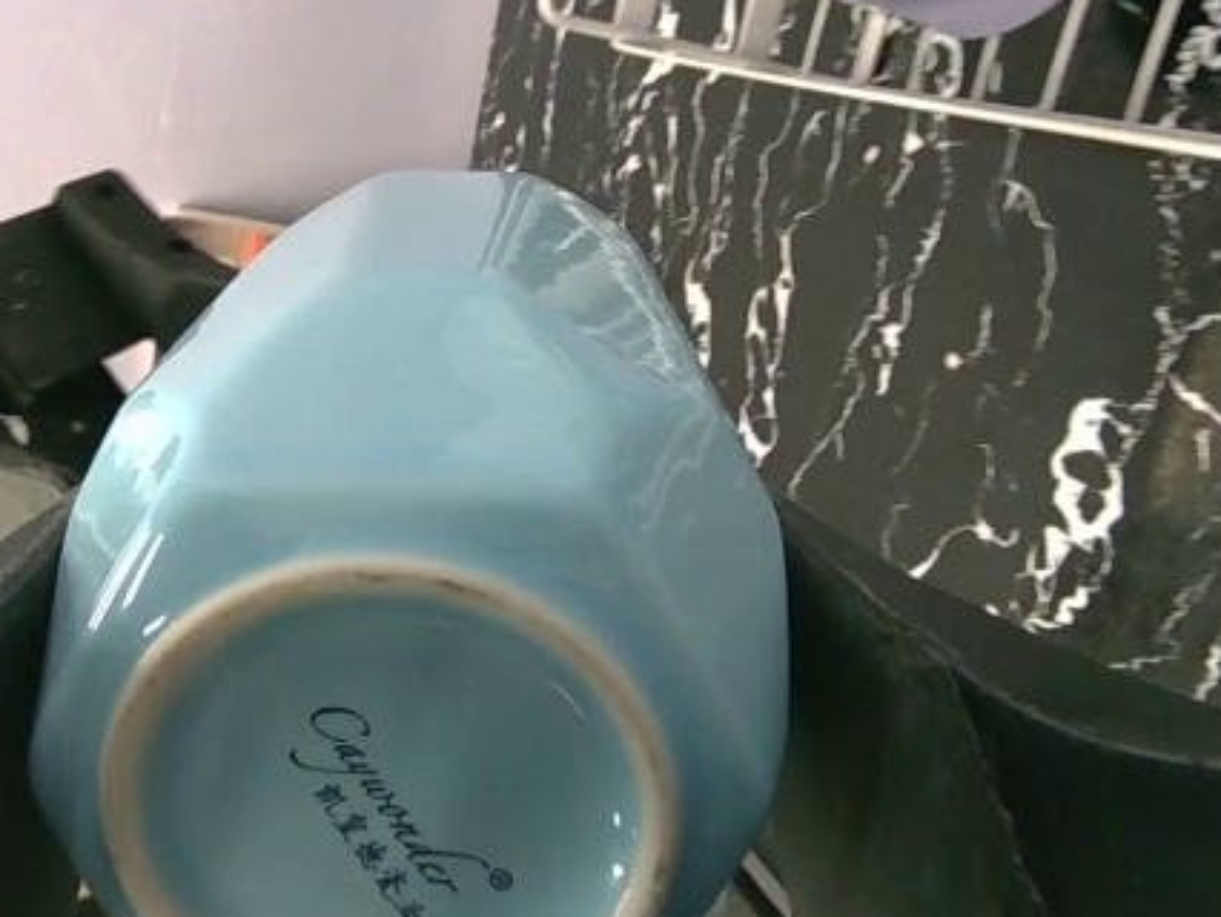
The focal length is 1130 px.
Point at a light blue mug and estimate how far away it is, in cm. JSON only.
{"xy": [414, 726], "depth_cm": 8.6}
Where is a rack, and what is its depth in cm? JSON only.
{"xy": [1050, 75], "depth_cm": 35.1}
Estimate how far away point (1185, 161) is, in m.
0.308
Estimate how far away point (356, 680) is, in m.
0.085
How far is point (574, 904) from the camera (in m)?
0.089
